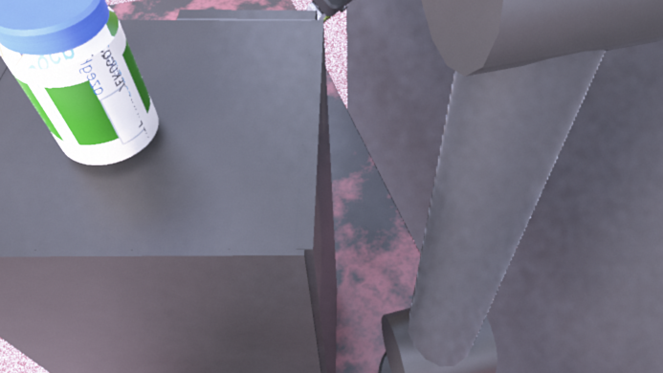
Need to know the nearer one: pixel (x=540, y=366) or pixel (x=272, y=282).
Pixel (x=272, y=282), it seems.
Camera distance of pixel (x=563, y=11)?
Estimated at 203 millimetres.
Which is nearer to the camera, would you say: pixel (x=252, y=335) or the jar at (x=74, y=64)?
Looks like the jar at (x=74, y=64).
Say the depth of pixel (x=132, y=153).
I'd say 336 millimetres.
